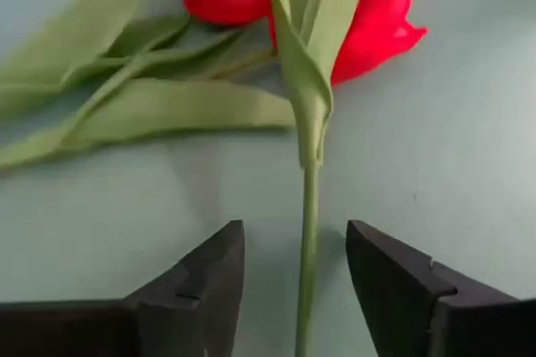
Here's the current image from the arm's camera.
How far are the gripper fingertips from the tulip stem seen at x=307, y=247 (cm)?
0.7 cm
